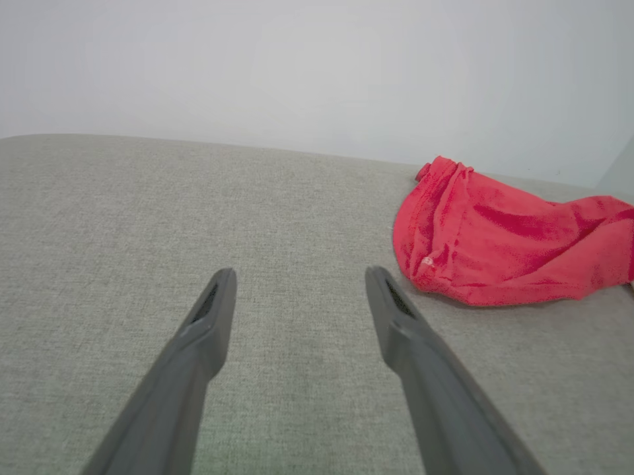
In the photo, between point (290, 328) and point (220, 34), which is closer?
point (290, 328)

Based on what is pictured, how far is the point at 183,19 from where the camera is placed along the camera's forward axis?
1.313 ft

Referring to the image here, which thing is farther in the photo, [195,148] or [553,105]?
[553,105]

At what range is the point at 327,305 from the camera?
0.197 metres

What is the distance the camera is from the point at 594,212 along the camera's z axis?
273 mm

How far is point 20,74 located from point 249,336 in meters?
0.530

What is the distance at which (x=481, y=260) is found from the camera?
0.242 metres

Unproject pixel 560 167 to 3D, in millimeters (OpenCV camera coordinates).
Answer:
(463, -134, 623)

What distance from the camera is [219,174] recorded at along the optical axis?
0.306 meters

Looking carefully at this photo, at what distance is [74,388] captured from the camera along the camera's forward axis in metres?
0.144

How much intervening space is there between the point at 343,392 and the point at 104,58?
51.1 centimetres

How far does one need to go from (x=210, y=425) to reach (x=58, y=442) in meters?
0.063

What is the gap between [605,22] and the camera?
1.546 ft

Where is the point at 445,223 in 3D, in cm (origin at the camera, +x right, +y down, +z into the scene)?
(10.2, -1.1, 26.3)

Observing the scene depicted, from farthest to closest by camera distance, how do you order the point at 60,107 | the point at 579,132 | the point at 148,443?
the point at 579,132 > the point at 60,107 > the point at 148,443

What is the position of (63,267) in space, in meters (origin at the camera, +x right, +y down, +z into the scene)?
(-0.158, 0.019, 0.193)

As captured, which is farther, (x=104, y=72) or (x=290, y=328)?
(x=104, y=72)

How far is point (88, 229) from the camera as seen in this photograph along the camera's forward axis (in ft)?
0.729

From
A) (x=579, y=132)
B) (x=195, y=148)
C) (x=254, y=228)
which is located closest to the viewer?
(x=254, y=228)

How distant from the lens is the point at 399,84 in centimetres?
48.9

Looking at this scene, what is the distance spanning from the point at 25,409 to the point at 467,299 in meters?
0.233

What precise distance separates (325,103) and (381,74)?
91mm

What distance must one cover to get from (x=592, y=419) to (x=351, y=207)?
20.1 centimetres
